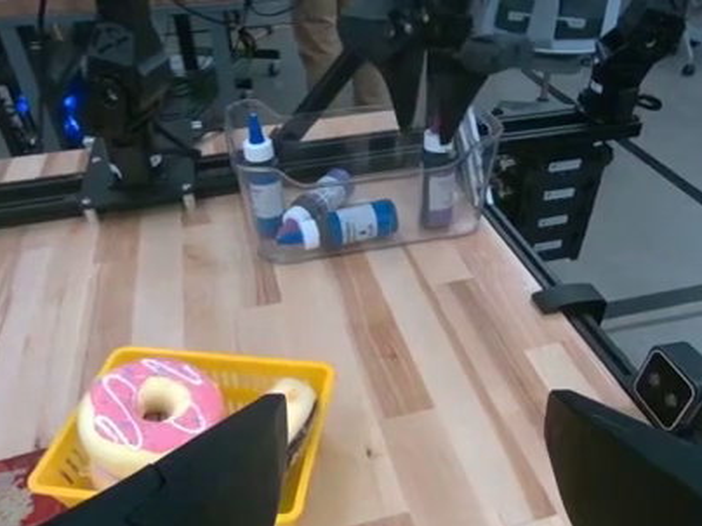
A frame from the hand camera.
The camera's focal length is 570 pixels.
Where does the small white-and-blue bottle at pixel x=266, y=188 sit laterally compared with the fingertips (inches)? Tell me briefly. Approximately 4.2 inches to the left.
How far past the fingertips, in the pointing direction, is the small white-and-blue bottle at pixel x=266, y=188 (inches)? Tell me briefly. 16.6 inches along the approach axis.
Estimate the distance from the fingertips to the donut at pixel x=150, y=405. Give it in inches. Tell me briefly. Roughly 10.8 inches.
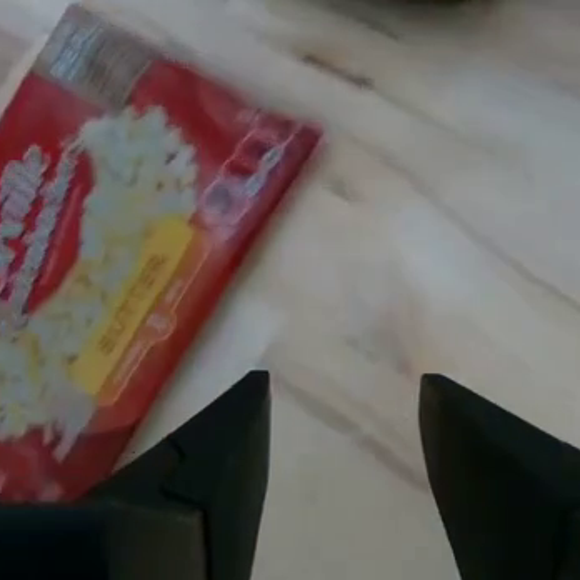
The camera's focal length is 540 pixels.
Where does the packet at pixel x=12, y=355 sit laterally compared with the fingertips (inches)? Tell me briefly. Approximately 4.1 inches to the left.
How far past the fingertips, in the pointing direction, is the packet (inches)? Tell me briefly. 2.6 inches along the approach axis.
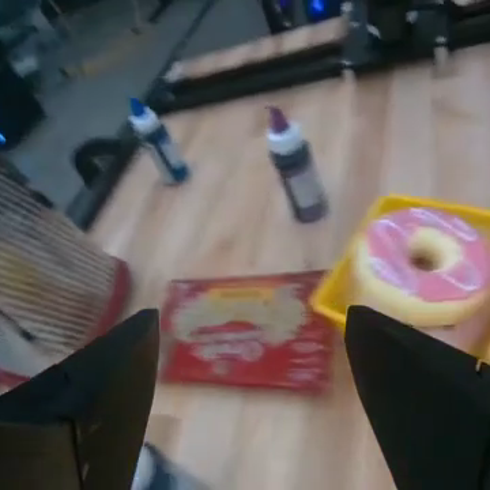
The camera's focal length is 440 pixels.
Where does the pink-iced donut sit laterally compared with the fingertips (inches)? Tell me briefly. Approximately 4.8 inches to the right.
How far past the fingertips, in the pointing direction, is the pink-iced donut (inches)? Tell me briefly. 6.5 inches along the approach axis.
